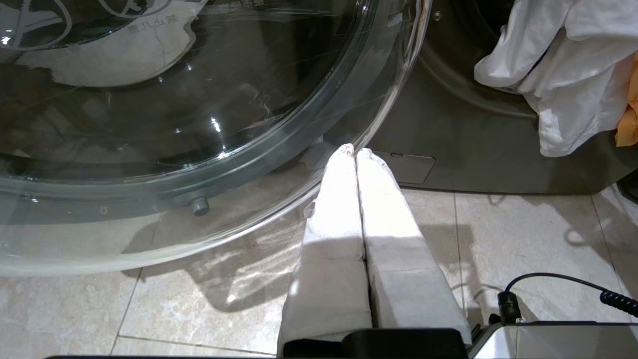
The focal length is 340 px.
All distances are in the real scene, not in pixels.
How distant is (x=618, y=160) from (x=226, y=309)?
2.748 ft

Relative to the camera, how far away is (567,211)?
0.781m

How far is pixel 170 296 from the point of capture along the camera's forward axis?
686mm

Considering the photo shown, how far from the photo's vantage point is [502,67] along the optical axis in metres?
0.476

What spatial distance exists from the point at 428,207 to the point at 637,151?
40.4 centimetres

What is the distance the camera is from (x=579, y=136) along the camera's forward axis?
56.0 cm

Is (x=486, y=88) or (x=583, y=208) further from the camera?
(x=583, y=208)

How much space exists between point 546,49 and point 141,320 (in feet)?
2.713

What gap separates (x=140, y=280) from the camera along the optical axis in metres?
0.704

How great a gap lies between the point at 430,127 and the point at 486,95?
102mm

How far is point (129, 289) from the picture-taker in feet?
2.279

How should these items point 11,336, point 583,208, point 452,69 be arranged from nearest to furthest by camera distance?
point 452,69 → point 11,336 → point 583,208

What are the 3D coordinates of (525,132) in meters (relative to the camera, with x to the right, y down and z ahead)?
(0.365, -0.083, 0.594)

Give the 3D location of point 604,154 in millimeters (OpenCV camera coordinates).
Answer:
(554, -49, 645)

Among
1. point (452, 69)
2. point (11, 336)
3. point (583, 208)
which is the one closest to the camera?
point (452, 69)

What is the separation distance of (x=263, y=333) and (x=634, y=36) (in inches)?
27.59

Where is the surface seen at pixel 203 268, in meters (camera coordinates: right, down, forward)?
(-0.245, 0.188, 0.715)

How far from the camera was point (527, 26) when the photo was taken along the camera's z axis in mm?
441

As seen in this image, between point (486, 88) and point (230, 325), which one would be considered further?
point (230, 325)

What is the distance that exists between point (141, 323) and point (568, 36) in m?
0.840

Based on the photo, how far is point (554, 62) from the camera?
45.8cm

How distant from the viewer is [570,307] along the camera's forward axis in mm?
673

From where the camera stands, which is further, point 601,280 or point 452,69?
point 601,280
